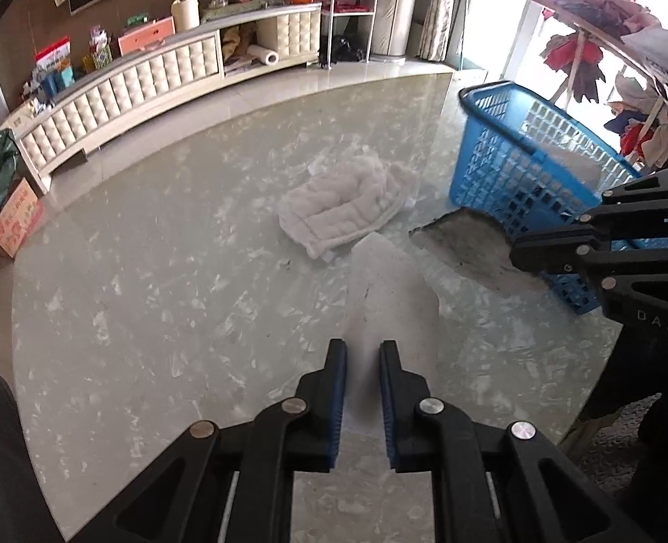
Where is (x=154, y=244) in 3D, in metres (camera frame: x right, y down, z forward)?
(-0.196, -0.029, 0.283)

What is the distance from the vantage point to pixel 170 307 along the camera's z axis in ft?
0.811

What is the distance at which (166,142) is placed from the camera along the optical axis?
1.051 m

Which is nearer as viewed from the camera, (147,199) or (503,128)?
(503,128)

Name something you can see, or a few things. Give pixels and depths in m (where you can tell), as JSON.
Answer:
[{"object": "thick white foam sheet", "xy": [386, 279]}, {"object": "pale marbled desk", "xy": [160, 284], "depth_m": 0.259}]

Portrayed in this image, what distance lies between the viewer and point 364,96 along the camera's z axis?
0.456 metres

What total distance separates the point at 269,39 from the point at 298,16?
8.42 inches

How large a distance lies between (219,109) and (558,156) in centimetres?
136.1

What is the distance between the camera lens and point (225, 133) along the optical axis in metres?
0.387

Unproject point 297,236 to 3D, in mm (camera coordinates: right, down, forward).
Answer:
(-34, -32, 276)

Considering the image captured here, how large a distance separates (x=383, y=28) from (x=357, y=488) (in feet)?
6.827

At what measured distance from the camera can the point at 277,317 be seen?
0.247 meters

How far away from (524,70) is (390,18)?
91.1 cm

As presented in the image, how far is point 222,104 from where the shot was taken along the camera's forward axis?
1203 mm

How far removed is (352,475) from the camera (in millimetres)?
183

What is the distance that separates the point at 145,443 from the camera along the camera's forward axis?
7.17 inches

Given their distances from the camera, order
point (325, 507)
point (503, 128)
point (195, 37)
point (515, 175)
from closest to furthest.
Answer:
point (325, 507) < point (503, 128) < point (515, 175) < point (195, 37)

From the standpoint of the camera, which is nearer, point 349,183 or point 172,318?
point 172,318
